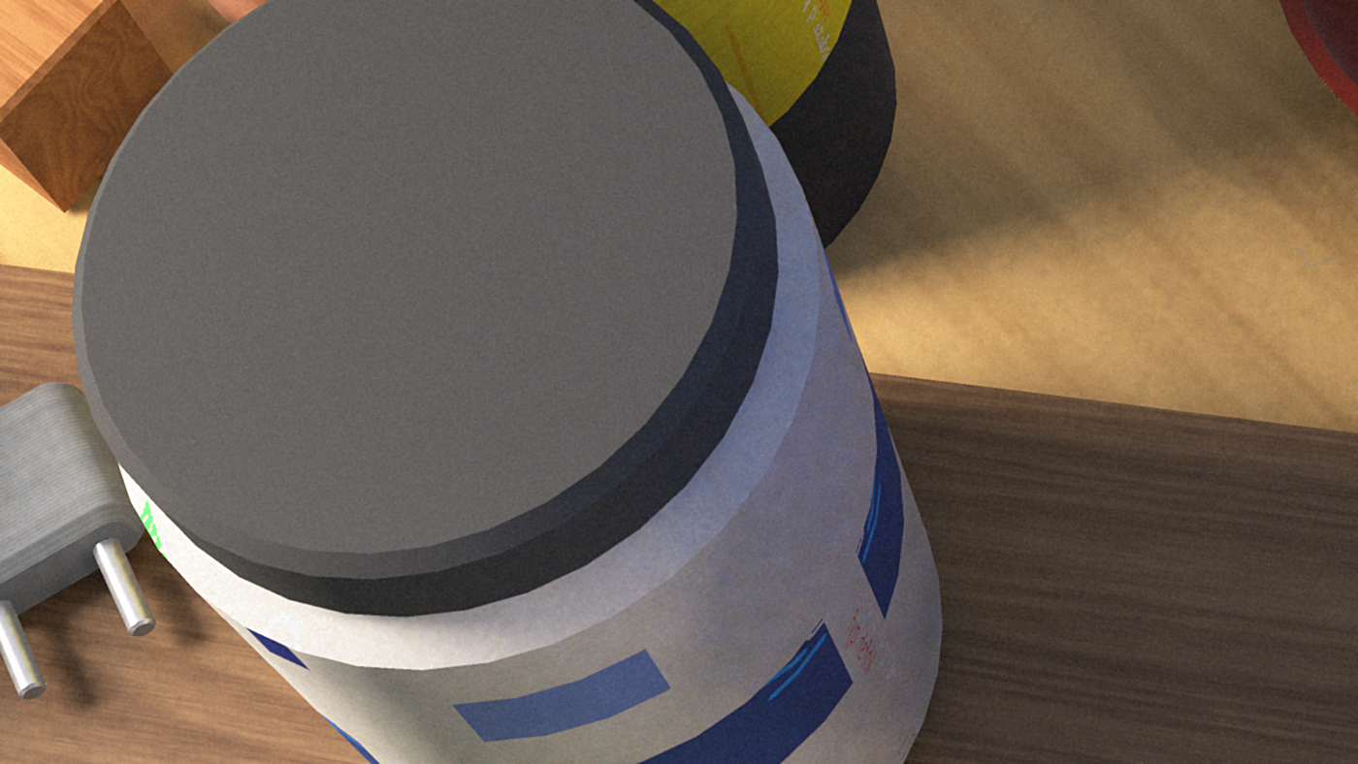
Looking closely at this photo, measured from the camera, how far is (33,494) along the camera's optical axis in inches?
16.97

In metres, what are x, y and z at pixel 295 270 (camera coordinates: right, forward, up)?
(-0.041, 0.302, 0.012)

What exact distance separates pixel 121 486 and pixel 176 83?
0.13 metres

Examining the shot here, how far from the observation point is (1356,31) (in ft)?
1.38

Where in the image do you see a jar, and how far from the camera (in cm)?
[506,392], 29.0 cm

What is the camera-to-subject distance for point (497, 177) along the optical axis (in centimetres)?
30.2

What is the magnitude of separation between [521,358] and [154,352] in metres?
0.04

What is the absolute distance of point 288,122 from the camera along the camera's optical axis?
1.019 feet

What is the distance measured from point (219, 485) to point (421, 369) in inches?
0.95

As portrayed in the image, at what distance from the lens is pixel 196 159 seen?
31.1cm

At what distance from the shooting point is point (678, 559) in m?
0.30

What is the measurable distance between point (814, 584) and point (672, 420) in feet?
0.17

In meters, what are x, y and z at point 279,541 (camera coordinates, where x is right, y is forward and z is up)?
(-0.041, 0.288, -0.016)

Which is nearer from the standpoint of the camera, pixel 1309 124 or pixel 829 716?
pixel 829 716

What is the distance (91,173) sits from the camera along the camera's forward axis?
0.47 metres

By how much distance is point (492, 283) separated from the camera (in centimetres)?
29.6

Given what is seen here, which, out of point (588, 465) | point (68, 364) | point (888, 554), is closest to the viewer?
point (588, 465)

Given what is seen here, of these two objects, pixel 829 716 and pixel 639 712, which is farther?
pixel 829 716
